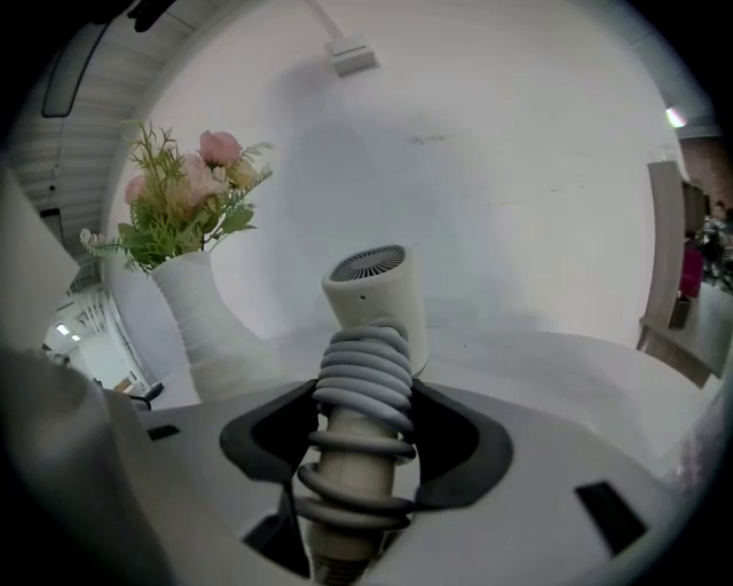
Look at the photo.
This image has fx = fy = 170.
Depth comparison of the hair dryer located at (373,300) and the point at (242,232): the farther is the point at (242,232).
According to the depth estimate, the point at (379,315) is 3.9 in from the camera.
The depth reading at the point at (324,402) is 2.9 in.
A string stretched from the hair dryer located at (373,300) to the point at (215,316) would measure 24.1 in.
